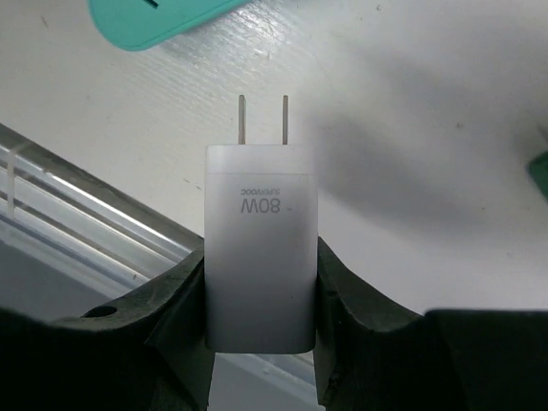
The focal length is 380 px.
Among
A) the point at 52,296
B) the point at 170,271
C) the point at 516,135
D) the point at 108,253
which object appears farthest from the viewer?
the point at 52,296

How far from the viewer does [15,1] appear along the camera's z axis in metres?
0.18

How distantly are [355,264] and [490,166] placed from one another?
3.50 inches

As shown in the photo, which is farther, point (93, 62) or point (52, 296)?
point (52, 296)

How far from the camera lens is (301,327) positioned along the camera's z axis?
0.349 ft

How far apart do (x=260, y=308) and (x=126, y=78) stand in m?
0.14

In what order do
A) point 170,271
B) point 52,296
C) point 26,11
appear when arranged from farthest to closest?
point 52,296 → point 26,11 → point 170,271

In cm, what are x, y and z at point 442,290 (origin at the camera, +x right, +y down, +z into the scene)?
(9.6, 4.9, 21.4)

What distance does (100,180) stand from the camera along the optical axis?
236 millimetres

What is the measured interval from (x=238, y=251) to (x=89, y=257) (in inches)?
8.18

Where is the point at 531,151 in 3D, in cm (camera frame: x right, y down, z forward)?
(11.2, -2.3, 15.9)

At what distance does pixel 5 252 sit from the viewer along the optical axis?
0.29 metres

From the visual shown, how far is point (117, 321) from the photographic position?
0.07 meters

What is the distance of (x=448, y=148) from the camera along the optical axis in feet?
0.55

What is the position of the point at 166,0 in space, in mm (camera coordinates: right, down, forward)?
(-39, -74, 134)

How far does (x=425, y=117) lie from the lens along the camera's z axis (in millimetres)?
163

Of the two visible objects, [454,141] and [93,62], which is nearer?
[454,141]

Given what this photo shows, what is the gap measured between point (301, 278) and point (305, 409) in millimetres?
253

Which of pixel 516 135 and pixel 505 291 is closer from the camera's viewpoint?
pixel 516 135

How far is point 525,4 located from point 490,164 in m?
0.07

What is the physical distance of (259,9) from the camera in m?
0.16

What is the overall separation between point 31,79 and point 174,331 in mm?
192

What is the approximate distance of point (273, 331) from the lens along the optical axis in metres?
0.11
